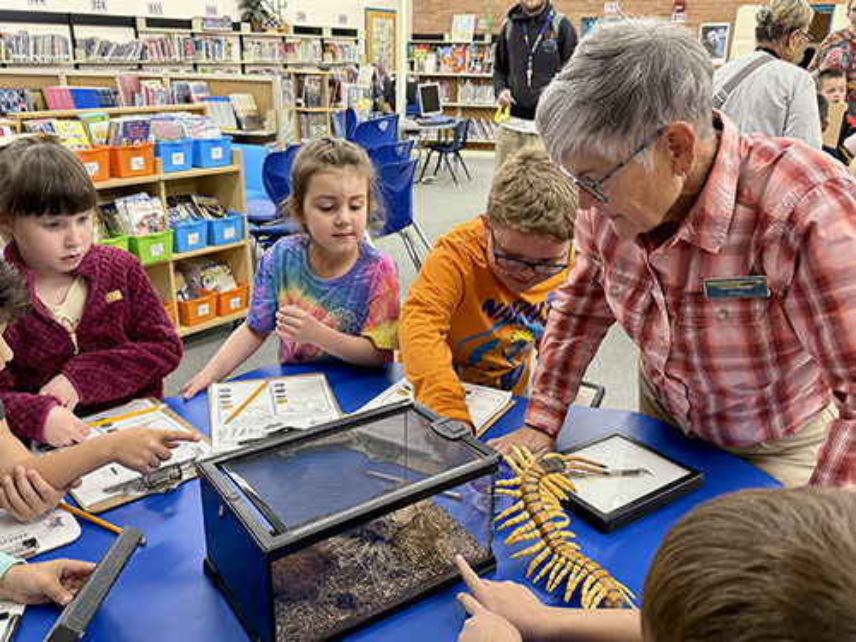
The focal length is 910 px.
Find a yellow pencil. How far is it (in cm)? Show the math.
Pixel: (93, 519)
Edge pixels: (60, 504), (144, 543)
Span in the image = sqrt((144 - 60)**2 + (543 - 504)**2) = 93 px
Physical span ~ 12.2 cm
Depth = focal length * physical span / span in the image = 910 * 12.2 / 93 = 119.4 cm
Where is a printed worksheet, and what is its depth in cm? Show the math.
Pixel: (476, 401)
Edge pixels: (360, 408), (511, 406)
Span in the image = sqrt((511 - 360)**2 + (408 - 406)**2) = 151 px
Physical span ~ 25.5 cm
Depth = focal length * physical span / span in the image = 910 * 25.5 / 151 = 153.7 cm
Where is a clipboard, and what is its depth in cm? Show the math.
Pixel: (132, 481)
Edge pixels: (77, 504), (189, 423)
Span in the image = sqrt((189 - 77)**2 + (504 - 423)**2) = 138 px
Physical span ~ 19.4 cm
Depth = focal length * physical span / span in the image = 910 * 19.4 / 138 = 127.9 cm
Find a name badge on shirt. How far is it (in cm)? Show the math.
Pixel: (737, 288)
Edge pixels: (704, 290), (769, 286)
Span in the image = sqrt((769 - 704)**2 + (290 - 286)**2) = 65 px
Physical span ~ 8.7 cm
Depth = focal length * physical span / span in the image = 910 * 8.7 / 65 = 121.8 cm
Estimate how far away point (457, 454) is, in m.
1.108
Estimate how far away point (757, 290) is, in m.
1.216
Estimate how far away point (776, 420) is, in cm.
135.5
